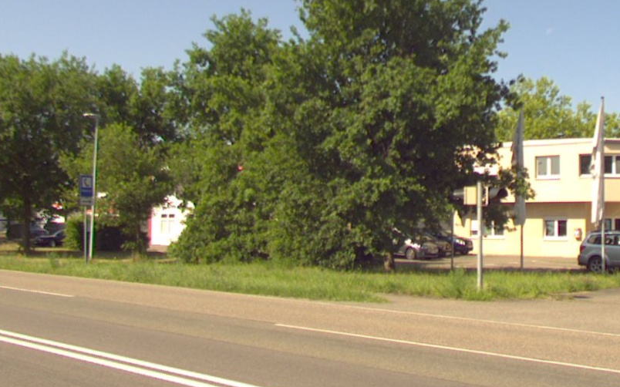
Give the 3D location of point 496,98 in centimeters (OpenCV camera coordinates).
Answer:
(615, -305, 2493)

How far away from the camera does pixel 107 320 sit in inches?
457

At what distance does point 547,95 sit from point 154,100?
115 feet

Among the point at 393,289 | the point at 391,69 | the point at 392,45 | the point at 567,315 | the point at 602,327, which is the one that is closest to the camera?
the point at 602,327

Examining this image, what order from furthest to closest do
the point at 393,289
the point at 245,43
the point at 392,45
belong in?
the point at 245,43
the point at 392,45
the point at 393,289

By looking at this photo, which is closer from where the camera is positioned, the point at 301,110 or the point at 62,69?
the point at 301,110

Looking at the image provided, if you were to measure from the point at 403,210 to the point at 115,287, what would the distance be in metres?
9.09

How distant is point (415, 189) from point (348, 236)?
11.4 ft

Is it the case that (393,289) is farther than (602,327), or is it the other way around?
(393,289)

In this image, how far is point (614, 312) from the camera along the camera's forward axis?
46.3 ft

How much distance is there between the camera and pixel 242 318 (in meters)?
11.9

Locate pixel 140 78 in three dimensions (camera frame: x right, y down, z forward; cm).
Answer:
(-1054, -704, 4922)

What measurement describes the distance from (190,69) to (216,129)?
4.98 metres

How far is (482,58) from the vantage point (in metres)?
23.3

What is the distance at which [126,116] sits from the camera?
4944 cm

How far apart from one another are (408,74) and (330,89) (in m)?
2.95

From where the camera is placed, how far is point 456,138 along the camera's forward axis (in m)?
22.2

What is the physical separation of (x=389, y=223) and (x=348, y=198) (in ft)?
12.4

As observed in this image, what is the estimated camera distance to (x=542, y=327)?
11.5 meters

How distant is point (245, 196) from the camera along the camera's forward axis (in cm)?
2981

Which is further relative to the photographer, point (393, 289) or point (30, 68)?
point (30, 68)

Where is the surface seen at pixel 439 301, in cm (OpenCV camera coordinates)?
(282, 226, 1646)

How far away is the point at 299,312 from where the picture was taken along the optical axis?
1296cm
